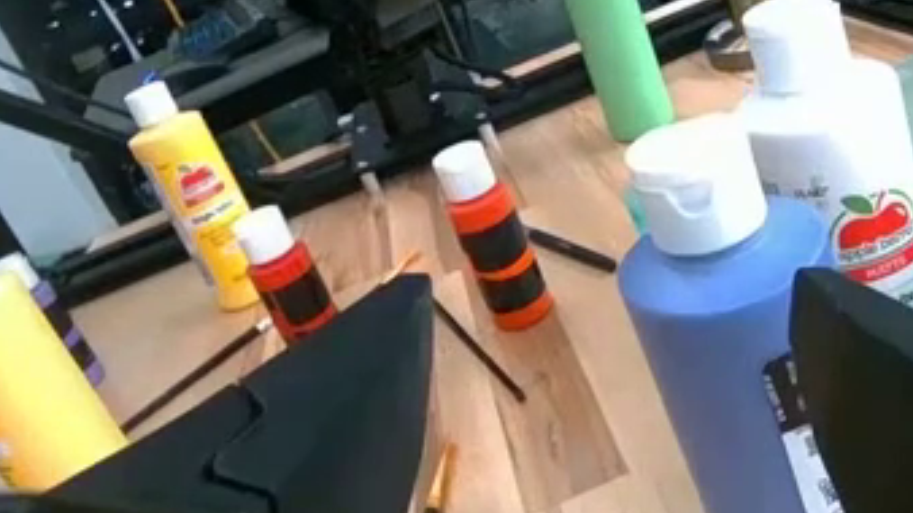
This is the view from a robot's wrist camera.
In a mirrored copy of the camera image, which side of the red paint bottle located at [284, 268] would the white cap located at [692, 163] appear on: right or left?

left

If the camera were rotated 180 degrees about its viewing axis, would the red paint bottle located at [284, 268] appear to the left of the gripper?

no

